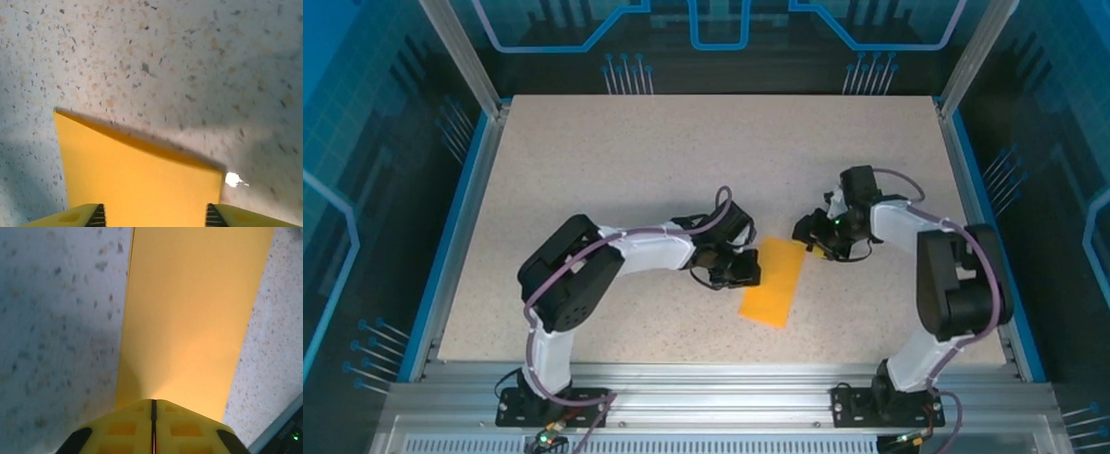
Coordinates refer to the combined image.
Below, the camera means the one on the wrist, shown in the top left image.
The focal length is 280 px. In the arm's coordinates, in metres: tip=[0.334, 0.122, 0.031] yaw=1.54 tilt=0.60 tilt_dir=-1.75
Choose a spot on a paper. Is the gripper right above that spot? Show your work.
Paper: pixel (144, 181)
Spot straight below the gripper: (190, 180)
Error right in the picture ~ -0.024 m
Error up in the picture ~ -0.010 m
Picture right, in the arm's axes = (cos(yaw), sin(yaw)) = (cos(1.54), sin(1.54)) = (0.031, 1.000)
Picture up, in the arm's axes = (-sin(yaw), cos(yaw)) = (-1.000, 0.031)
Move = error right * picture right + error up * picture up = -0.024 * (0.031, 1.000) + (-0.010) * (-1.000, 0.031) = (0.009, -0.024) m
New position = tip + move = (0.334, 0.122) + (0.009, -0.024) = (0.343, 0.098) m
Length of the move = sqrt(0.009**2 + (-0.024)**2) = 0.026 m
Lined up (within 0.02 m)? 0.026 >= 0.02, so no
